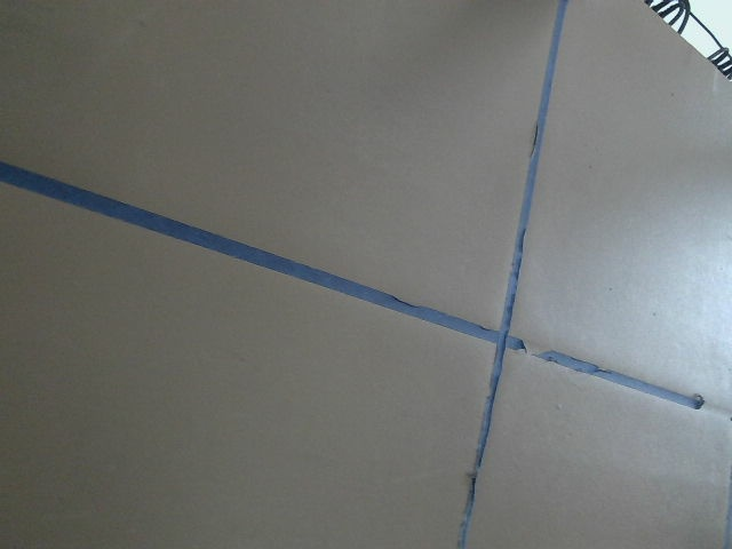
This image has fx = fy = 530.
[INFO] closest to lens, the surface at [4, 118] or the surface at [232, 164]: the surface at [4, 118]
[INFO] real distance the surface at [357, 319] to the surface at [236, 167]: 13 centimeters
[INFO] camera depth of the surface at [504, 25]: 46 centimeters
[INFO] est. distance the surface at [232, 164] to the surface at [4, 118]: 12 centimeters
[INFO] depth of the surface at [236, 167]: 33 centimeters
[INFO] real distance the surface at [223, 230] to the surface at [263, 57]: 12 centimeters
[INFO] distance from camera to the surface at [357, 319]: 37 centimeters
